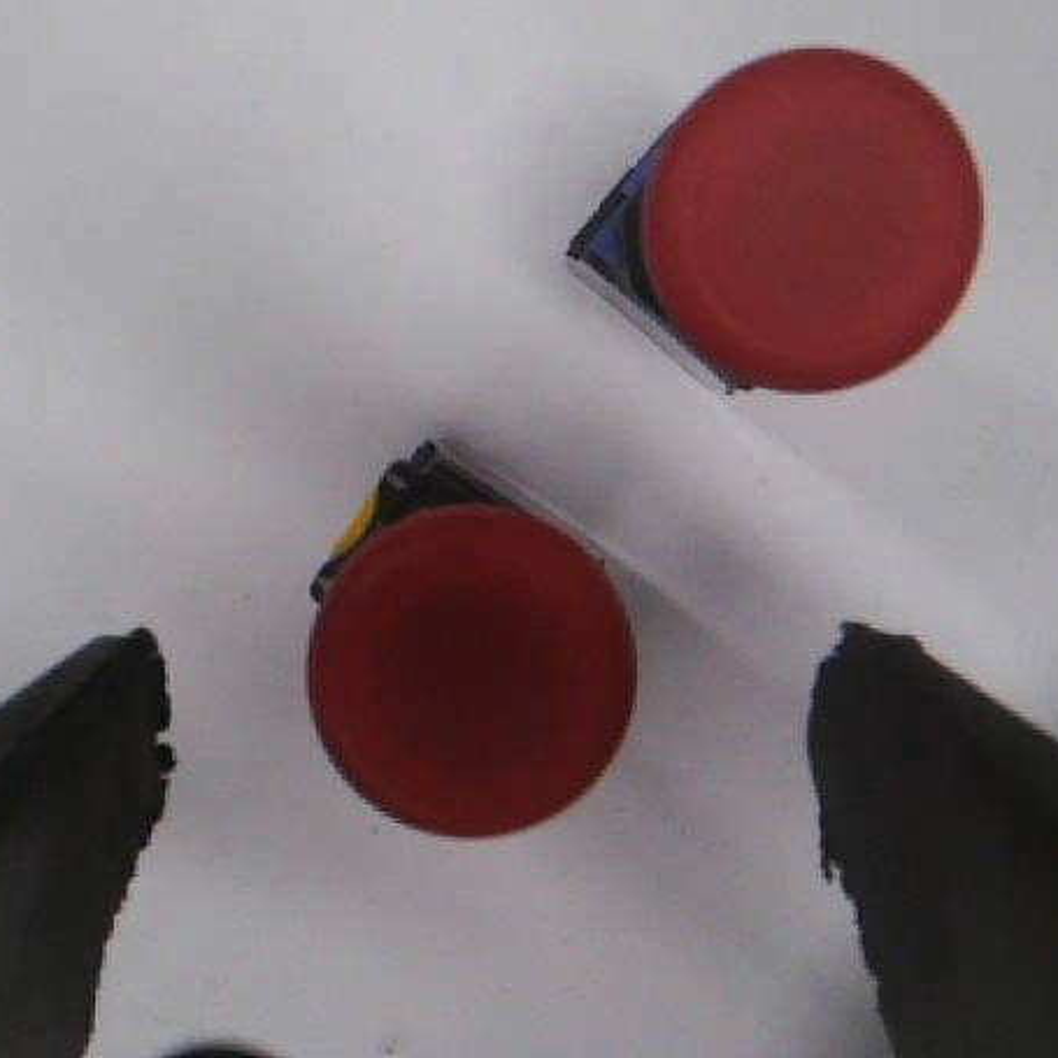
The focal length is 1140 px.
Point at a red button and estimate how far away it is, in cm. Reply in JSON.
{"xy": [470, 656], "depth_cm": 13.2}
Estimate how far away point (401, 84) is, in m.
0.20
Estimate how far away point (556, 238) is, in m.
0.20
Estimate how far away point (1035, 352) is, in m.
0.21
